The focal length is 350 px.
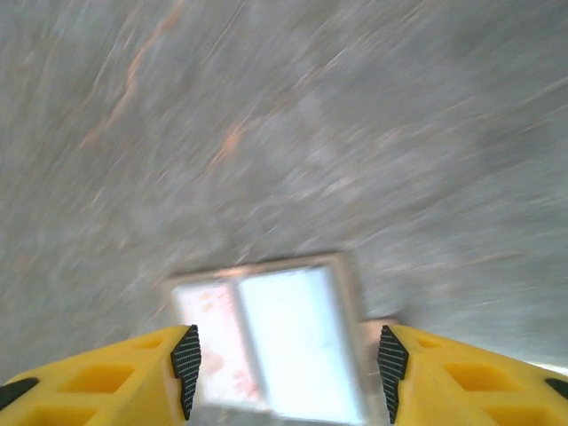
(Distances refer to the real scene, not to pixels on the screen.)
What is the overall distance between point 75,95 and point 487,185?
340 mm

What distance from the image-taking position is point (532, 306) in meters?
0.153

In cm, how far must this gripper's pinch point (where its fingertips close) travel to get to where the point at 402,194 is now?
10.9

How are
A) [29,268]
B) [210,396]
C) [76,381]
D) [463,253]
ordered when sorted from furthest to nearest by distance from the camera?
[29,268]
[210,396]
[463,253]
[76,381]

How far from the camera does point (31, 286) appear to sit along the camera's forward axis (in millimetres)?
427

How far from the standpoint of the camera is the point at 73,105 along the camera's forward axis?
319mm

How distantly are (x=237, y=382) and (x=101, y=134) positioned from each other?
236 millimetres

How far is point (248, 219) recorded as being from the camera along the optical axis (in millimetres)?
230

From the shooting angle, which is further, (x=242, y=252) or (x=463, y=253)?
(x=242, y=252)

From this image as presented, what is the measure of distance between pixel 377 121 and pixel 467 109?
0.135ft

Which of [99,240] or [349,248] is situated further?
[99,240]

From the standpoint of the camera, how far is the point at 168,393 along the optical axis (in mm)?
72

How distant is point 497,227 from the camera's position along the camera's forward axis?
0.156 meters

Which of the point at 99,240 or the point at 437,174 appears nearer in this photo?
the point at 437,174

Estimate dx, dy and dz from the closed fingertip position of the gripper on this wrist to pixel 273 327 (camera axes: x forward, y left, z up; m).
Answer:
(0.127, 0.009, -0.040)

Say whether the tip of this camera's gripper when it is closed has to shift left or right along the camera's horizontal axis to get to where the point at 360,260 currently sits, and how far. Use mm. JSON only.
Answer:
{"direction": "right", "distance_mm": 40}

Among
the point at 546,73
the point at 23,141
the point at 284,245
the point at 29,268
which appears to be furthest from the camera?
the point at 29,268

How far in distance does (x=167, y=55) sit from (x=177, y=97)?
31 mm

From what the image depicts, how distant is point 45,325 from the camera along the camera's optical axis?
1.386ft

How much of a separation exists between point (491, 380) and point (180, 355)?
0.066 metres

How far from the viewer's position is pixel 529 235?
5.90 inches

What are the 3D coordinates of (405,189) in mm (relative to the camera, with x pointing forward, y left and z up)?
(175, -59, 10)

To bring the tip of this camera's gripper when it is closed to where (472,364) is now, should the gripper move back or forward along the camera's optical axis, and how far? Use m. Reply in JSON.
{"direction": "back", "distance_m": 0.024}

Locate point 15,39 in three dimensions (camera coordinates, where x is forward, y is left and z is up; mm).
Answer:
(357, 282, 177)

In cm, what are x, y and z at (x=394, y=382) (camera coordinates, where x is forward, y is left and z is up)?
(8.2, -2.6, -4.1)

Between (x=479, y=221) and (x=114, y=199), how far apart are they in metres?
0.285

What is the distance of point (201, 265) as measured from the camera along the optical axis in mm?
261
